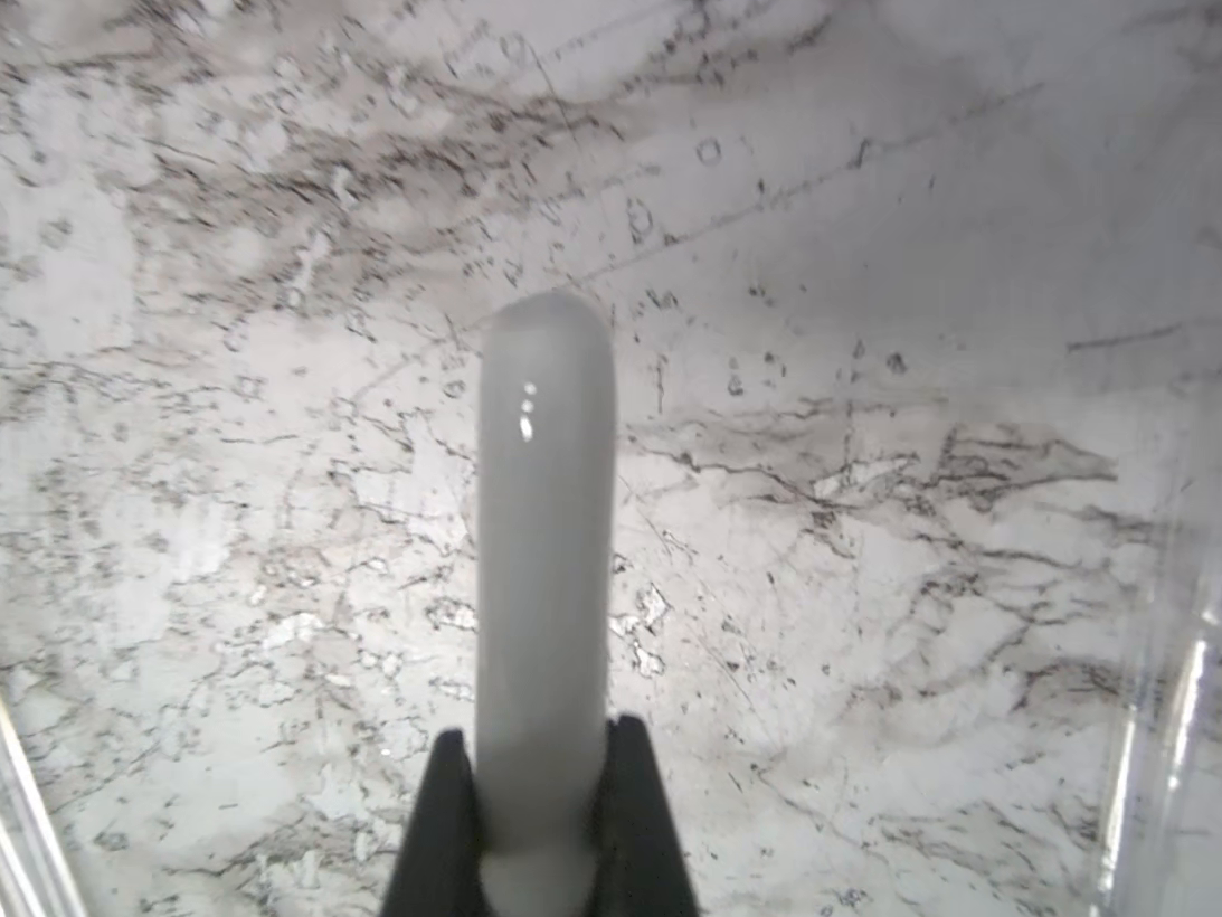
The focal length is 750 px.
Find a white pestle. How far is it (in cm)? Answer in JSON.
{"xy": [527, 812], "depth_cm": 7.9}
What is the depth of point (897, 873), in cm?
19.4
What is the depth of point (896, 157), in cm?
17.6
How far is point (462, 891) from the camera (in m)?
0.069
